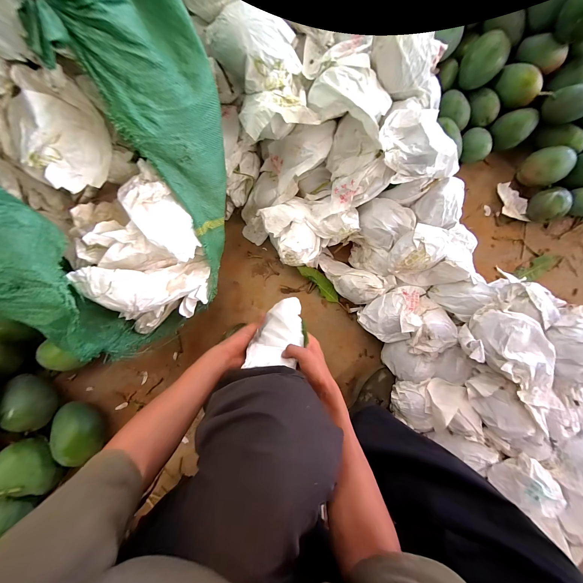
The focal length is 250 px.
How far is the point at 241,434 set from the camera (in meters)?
0.24

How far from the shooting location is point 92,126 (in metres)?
0.43

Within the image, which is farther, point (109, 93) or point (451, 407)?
point (451, 407)

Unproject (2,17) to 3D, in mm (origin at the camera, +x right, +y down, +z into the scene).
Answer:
(-361, -343, 312)

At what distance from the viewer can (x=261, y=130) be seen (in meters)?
0.52

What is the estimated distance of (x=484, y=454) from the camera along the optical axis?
0.59 m

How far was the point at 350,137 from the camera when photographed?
580 mm

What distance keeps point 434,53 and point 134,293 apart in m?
0.90

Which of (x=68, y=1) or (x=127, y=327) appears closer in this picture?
(x=68, y=1)

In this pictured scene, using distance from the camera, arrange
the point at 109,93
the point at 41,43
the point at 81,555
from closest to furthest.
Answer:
the point at 81,555
the point at 41,43
the point at 109,93

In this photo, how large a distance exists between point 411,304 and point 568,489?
548 millimetres

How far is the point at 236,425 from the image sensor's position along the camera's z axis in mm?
244

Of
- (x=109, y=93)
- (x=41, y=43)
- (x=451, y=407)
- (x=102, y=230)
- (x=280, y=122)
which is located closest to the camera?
(x=41, y=43)

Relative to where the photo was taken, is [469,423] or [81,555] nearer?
[81,555]

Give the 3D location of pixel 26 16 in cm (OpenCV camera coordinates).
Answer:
(-32.3, -33.5, 30.3)

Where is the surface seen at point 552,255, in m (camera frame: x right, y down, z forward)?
(0.840, -0.115, 0.800)

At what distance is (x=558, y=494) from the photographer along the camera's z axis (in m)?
0.56

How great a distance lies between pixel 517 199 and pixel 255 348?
3.135 feet

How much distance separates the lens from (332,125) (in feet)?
1.92

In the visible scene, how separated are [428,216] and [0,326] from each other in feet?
3.38

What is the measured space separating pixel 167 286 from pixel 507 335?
0.74 m

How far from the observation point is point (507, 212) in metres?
0.79

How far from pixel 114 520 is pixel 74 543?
44mm
